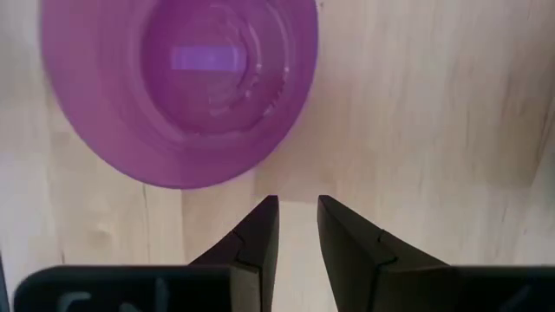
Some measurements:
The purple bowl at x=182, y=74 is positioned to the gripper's left.
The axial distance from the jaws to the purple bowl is 6.5 centimetres.
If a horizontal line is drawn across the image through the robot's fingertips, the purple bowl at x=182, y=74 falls above it.
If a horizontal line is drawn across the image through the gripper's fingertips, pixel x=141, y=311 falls below it.
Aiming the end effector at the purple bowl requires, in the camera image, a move up.
